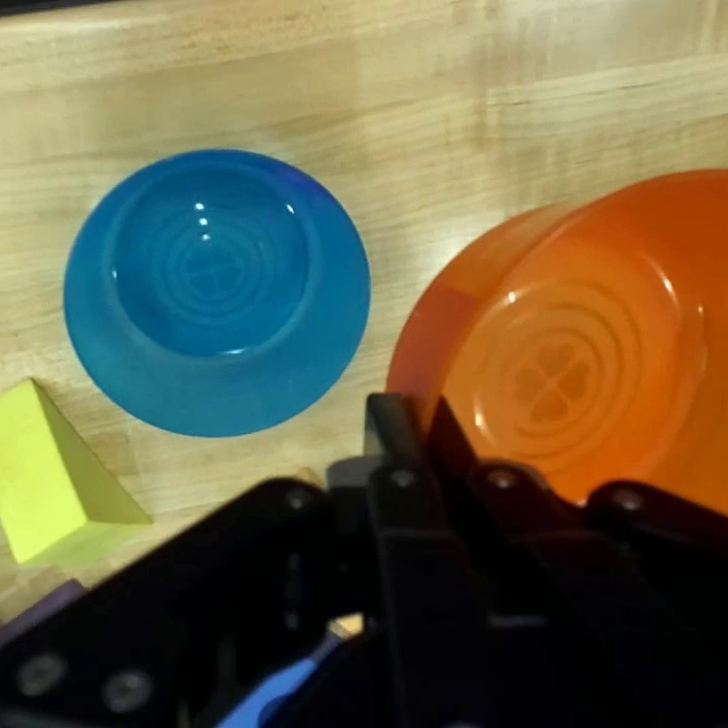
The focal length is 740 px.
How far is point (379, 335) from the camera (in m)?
0.357
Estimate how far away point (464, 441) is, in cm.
14.2
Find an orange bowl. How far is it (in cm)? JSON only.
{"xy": [701, 335], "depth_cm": 20.2}
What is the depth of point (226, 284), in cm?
33.0
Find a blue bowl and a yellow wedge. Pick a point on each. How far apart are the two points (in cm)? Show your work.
Blue bowl: pixel (214, 293), depth ≈ 33.1 cm
Yellow wedge: pixel (32, 475), depth ≈ 32.8 cm
Gap in the image plane ≈ 11.4 cm
Depth gap = 33.1 - 32.8 = 0.3 cm
Straight-line distance = √(gap in the image plane² + depth gap²) = √(11.4² + 0.3²) = 11.4 cm
